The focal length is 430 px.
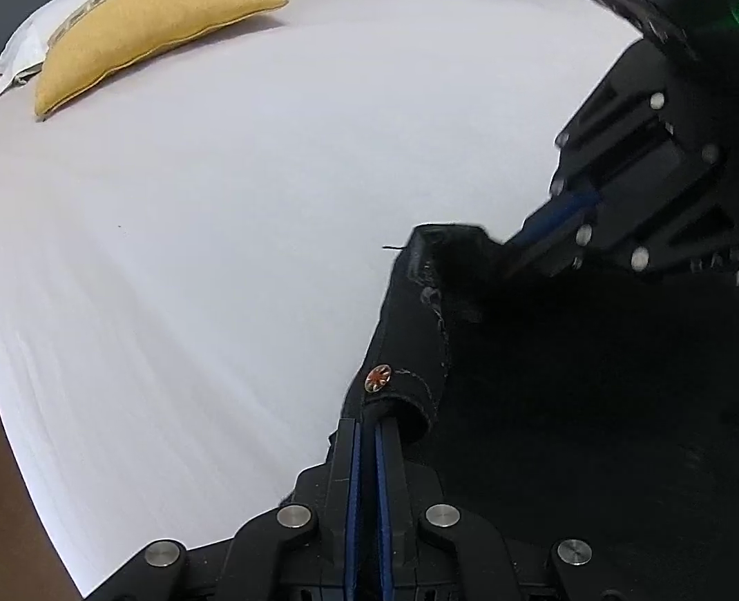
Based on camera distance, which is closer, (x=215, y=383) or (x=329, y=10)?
(x=215, y=383)

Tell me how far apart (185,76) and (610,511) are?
0.632 metres

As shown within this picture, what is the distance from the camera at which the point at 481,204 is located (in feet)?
1.011

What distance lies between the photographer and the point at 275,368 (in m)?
0.235

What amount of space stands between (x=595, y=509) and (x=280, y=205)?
0.948 feet

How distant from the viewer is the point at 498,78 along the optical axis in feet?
1.411

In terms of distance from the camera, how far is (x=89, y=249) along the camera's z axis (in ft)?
0.987

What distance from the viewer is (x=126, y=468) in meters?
0.203

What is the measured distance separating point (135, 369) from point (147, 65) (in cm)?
54.7

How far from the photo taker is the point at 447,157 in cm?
34.1

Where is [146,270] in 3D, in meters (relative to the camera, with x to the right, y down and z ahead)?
(-0.163, -0.024, 0.281)

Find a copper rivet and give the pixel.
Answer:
[379, 378]

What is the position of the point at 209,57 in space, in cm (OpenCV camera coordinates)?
(-22.7, -35.1, 50.8)

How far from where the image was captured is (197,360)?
9.39 inches

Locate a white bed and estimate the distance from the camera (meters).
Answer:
(240,209), 0.313 meters

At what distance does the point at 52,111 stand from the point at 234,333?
597 millimetres

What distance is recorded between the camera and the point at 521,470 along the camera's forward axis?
195mm

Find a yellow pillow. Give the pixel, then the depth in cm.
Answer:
[152, 30], 49.4 cm

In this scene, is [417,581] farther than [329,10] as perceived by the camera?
No

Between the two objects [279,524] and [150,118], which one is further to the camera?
[150,118]
